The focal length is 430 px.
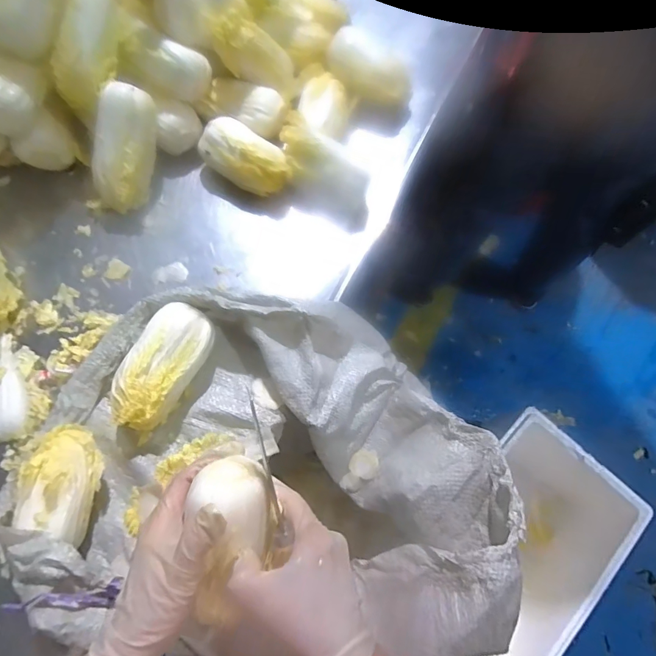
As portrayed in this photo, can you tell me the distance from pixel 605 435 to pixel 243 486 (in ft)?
4.23

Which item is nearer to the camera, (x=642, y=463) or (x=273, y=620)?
(x=273, y=620)

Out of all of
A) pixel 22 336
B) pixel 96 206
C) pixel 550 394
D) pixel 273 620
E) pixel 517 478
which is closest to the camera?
pixel 273 620

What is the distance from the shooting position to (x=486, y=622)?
36.9 centimetres

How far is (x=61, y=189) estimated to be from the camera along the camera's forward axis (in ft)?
2.13

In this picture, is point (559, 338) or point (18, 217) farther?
point (559, 338)

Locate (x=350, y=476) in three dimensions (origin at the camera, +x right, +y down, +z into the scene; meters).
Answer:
(0.029, 0.195, 0.562)

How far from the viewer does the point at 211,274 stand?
578mm

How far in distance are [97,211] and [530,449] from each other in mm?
1165

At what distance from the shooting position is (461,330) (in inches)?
51.92

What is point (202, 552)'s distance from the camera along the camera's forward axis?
293 mm

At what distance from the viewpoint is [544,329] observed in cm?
132.1

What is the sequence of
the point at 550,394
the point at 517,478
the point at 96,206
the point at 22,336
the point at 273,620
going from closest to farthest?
the point at 273,620
the point at 22,336
the point at 96,206
the point at 517,478
the point at 550,394

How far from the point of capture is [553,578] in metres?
1.08

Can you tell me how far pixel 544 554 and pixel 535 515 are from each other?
0.09 metres

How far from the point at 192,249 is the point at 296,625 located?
46.1cm

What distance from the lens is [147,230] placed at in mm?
595

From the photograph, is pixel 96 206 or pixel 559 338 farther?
pixel 559 338

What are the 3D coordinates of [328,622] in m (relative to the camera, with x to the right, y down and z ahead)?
(0.000, 0.203, 0.295)

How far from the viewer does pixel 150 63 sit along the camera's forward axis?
21.82 inches

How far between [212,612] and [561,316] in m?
1.31

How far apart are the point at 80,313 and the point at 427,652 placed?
53.8cm

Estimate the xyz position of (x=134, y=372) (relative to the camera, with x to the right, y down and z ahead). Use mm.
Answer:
(-210, 48, 464)
